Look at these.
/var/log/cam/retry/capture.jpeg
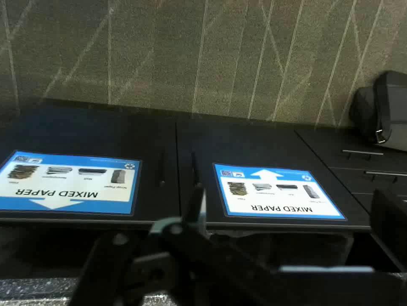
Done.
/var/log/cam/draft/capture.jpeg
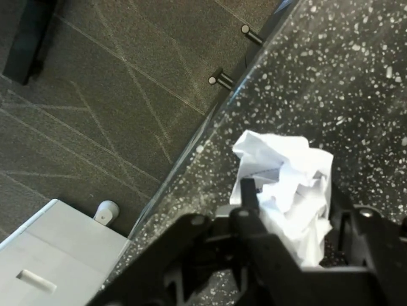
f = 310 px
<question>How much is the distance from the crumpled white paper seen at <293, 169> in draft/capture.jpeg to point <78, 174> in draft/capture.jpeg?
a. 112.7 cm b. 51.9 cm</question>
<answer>a.</answer>
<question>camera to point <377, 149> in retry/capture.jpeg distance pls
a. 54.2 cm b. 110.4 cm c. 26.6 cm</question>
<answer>b.</answer>
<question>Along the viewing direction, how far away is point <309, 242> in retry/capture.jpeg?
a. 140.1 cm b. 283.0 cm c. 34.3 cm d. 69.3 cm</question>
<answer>d.</answer>
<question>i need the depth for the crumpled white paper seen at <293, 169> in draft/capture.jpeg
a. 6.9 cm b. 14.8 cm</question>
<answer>b.</answer>
